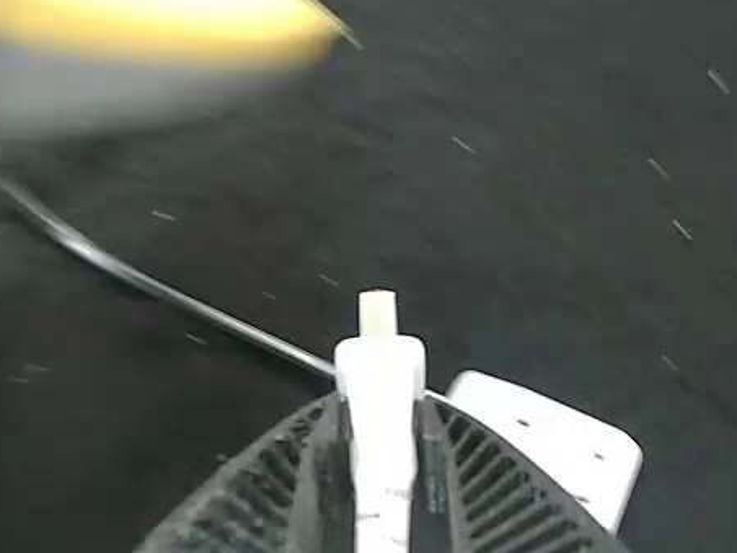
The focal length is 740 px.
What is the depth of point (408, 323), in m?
0.209
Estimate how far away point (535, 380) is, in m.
0.209
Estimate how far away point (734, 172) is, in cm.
24.0
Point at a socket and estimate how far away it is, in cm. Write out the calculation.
Pixel: (551, 437)
Edge pixels: (478, 372), (629, 492)
Apparent size = sqrt((629 - 478)^2 + (492 - 372)^2) = 193 px
Real size: about 5.0 cm
Distance from the camera = focal length * real size / apparent size = 740 * 5.0 / 193 = 19.2 cm
